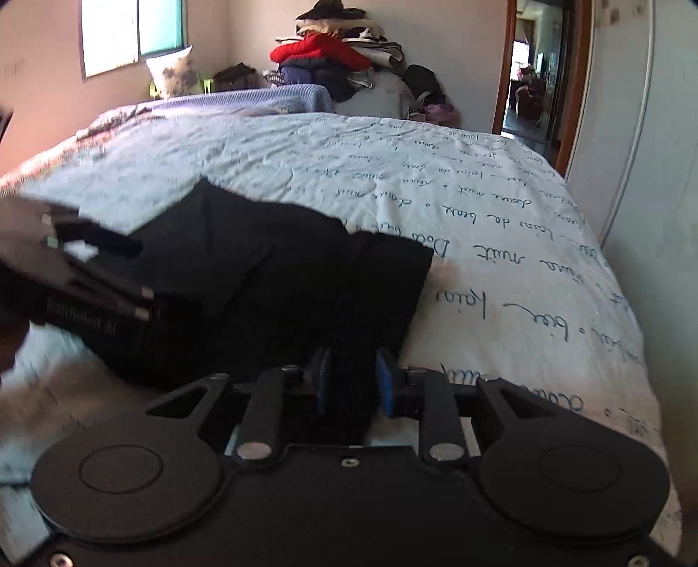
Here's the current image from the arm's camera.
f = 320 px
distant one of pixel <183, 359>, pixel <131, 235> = pixel <131, 235>
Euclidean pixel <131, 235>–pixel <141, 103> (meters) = 2.682
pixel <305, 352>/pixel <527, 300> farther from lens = pixel <527, 300>
